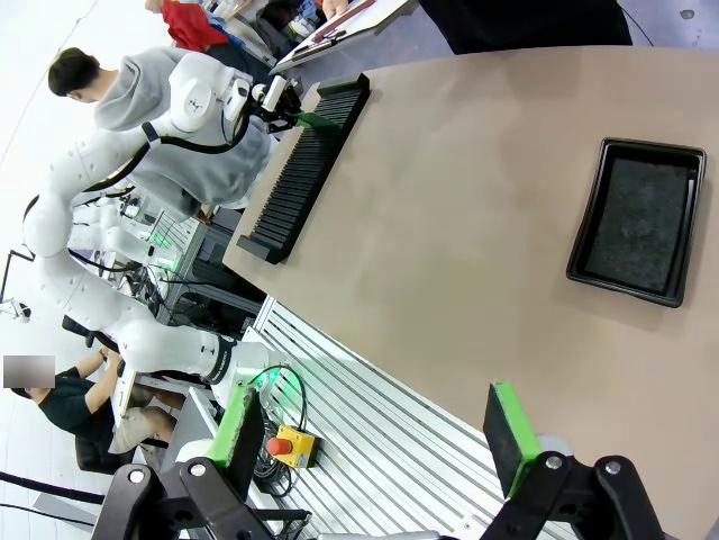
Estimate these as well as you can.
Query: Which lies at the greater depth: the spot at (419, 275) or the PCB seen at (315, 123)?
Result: The PCB seen at (315, 123) is farther.
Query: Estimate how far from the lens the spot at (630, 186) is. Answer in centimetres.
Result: Approximately 39 cm.
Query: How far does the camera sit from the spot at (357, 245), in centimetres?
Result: Somewhere near 72 cm.
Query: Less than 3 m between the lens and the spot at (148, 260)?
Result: yes
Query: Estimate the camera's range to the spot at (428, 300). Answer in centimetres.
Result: 57 cm, roughly.
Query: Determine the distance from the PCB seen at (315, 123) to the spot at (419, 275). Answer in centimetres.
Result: 50 cm
